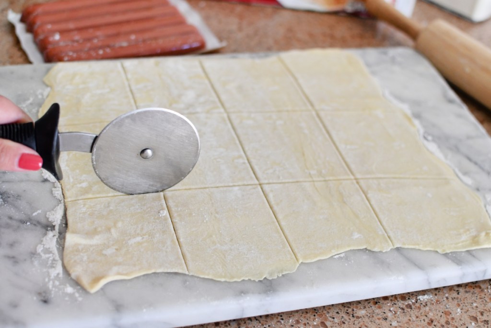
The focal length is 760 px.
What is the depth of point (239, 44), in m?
0.754
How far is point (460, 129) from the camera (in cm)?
64.4
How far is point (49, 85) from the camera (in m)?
0.610
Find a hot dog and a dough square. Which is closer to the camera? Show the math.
Hot dog: at (139, 49), depth ≈ 68.4 cm
Dough square: at (228, 233), depth ≈ 51.6 cm
Comparison: 51.6 < 68.4
Answer: dough square
